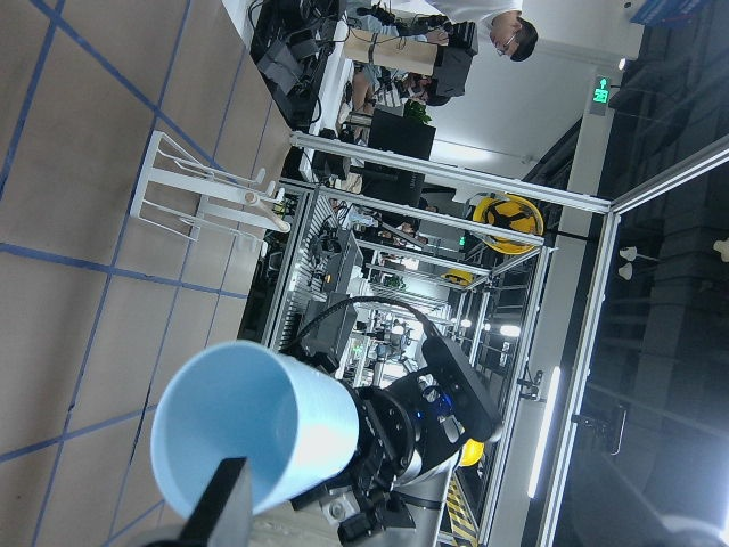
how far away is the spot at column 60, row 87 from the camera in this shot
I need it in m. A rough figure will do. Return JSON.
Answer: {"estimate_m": 0.6}
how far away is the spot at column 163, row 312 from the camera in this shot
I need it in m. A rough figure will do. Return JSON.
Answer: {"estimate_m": 1.0}
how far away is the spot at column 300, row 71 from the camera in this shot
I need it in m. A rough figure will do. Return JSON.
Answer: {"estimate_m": 1.4}
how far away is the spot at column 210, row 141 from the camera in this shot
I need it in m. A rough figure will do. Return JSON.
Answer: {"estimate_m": 1.0}
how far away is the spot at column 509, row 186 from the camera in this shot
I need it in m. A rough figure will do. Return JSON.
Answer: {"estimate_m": 1.4}
